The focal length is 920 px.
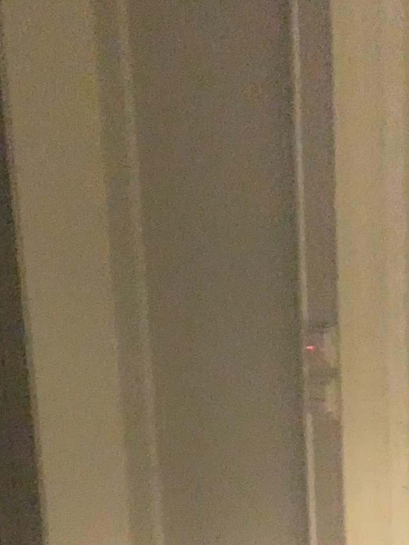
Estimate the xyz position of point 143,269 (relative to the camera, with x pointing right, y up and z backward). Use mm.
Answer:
(-168, 7, -2535)

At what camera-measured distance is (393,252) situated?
170 cm

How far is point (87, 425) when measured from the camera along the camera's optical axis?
2.62 meters

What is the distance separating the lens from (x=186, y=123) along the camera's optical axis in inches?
91.0

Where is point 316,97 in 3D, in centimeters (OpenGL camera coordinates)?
(21, 33, -180)

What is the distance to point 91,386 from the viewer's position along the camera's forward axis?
8.60ft

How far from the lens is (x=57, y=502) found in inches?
102

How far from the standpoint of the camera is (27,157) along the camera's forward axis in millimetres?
2471

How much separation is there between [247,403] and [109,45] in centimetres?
106

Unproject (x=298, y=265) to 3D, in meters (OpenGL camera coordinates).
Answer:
(0.19, 0.01, -1.88)

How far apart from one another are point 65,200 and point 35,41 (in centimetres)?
42

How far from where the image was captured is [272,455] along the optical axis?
83.8 inches

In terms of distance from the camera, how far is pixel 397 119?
1.68 meters

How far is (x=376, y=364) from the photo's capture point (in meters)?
1.73
